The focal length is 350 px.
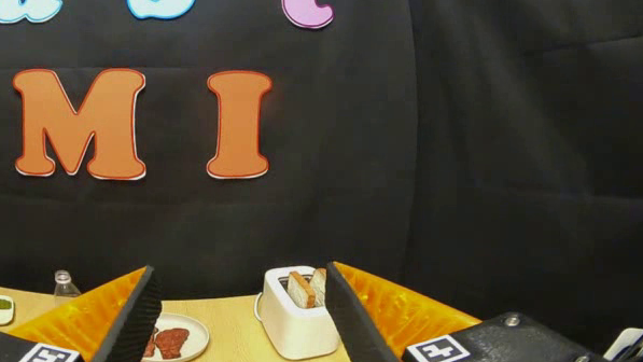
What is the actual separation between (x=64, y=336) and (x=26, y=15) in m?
0.974

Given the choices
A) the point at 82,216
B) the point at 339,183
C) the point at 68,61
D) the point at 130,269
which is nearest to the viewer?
the point at 68,61

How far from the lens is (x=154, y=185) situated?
801mm

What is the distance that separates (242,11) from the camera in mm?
788

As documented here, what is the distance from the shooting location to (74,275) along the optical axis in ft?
2.516

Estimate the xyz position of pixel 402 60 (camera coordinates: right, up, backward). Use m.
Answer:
(0.269, 0.408, -1.010)

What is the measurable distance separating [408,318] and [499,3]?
3.162 ft

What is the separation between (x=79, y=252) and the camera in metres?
0.758

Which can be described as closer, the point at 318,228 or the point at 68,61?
the point at 68,61

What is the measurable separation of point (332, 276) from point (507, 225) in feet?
2.594

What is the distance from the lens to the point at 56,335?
0.076 m

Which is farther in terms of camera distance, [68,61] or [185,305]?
[185,305]

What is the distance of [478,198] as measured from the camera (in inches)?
34.04

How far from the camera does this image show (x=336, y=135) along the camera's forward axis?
0.975 m

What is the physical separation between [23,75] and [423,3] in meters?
1.214

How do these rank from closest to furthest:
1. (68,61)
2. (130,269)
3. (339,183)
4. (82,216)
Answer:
(68,61) < (82,216) < (130,269) < (339,183)

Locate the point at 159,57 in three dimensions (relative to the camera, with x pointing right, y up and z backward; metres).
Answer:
(-0.391, 0.339, -0.729)

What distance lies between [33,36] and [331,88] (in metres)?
0.840

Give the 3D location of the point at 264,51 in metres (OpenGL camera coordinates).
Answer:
(-0.141, 0.384, -0.837)

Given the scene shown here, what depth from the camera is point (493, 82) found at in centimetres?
80.6

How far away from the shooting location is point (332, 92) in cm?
94.3

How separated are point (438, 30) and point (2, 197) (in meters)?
1.382

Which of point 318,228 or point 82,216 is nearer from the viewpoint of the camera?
point 82,216
